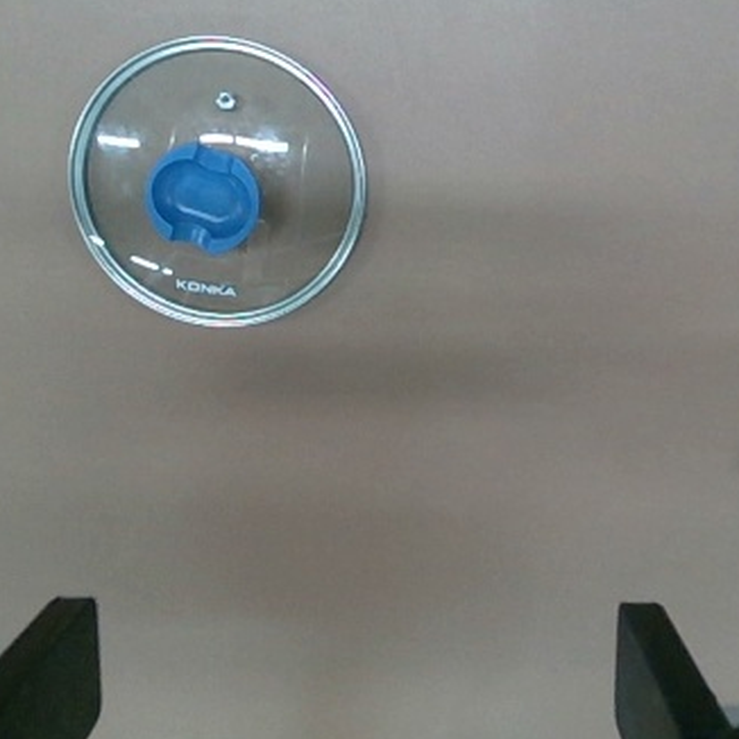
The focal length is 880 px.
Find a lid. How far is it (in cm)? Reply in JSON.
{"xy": [216, 153], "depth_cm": 47.0}
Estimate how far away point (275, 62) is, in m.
0.504
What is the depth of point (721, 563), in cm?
60.6
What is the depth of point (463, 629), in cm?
61.0
